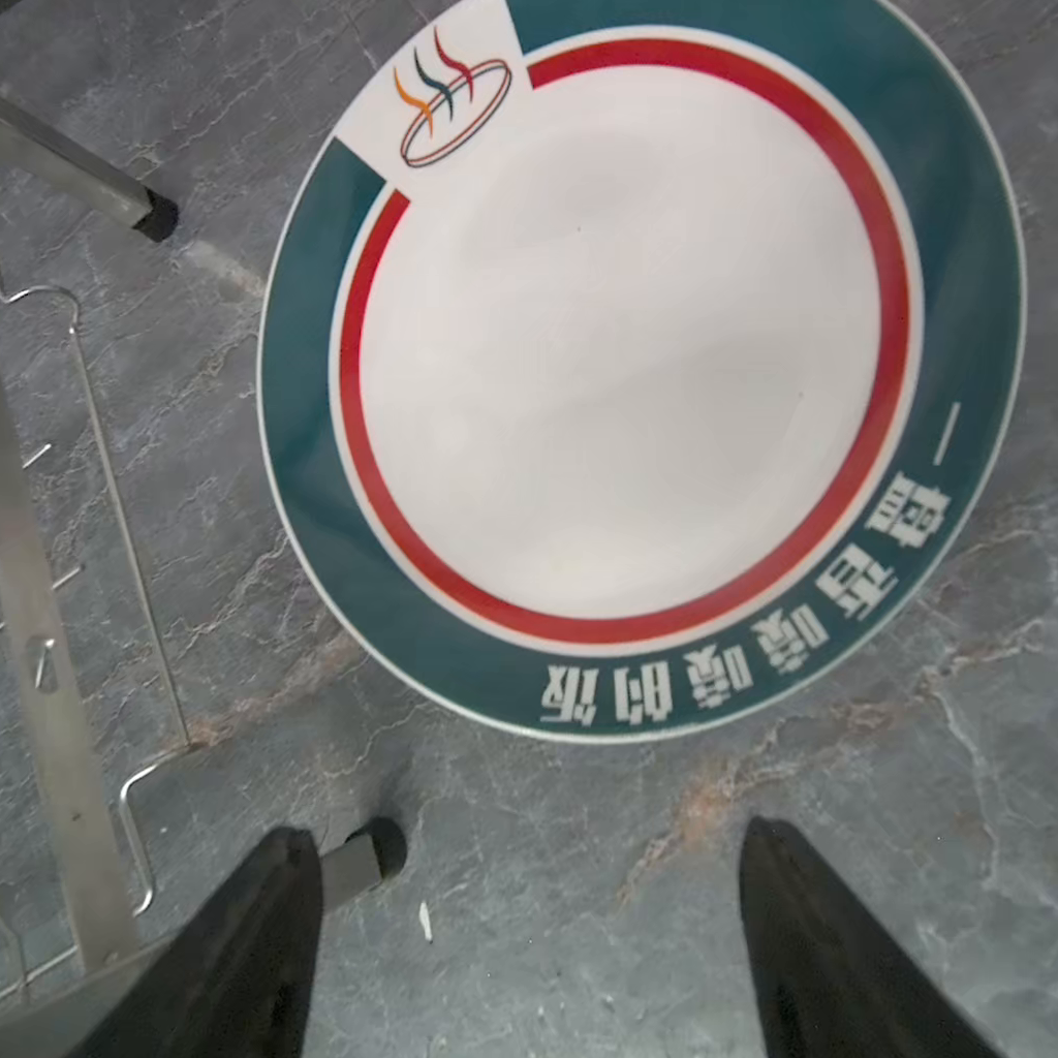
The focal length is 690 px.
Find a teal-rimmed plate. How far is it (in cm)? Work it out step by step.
Position in the image: (629, 349)
Opposite edges: (287, 217), (995, 459)
Apparent size = sqrt((995 - 287)^2 + (459 - 217)^2) = 748 px
Real size: about 19.8 cm
Distance = focal length * real size / apparent size = 690 * 19.8 / 748 = 18.3 cm
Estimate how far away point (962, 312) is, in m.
0.15
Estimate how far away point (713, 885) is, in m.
0.17
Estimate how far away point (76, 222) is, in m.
0.29
